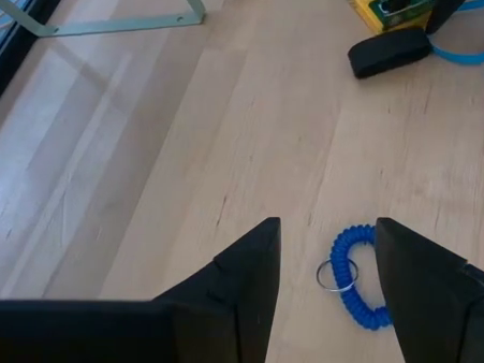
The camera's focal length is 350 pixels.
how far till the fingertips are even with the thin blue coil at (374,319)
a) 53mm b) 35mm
a) 53mm
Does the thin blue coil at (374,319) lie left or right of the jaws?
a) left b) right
b) right
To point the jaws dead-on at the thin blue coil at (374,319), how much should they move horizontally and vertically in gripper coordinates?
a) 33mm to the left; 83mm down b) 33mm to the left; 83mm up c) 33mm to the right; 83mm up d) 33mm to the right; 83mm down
d) 33mm to the right; 83mm down
